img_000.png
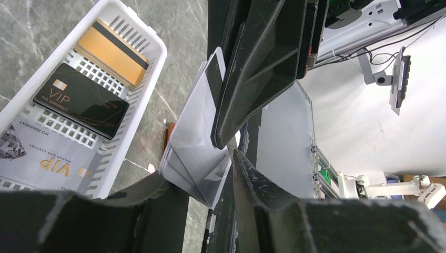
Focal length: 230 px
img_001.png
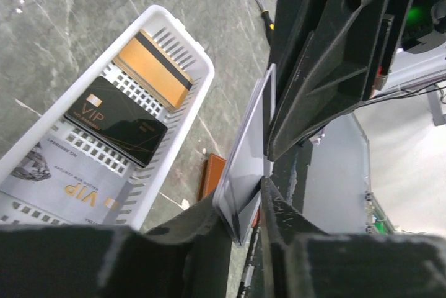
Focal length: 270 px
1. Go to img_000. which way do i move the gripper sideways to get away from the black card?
Right
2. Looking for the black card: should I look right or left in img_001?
Left
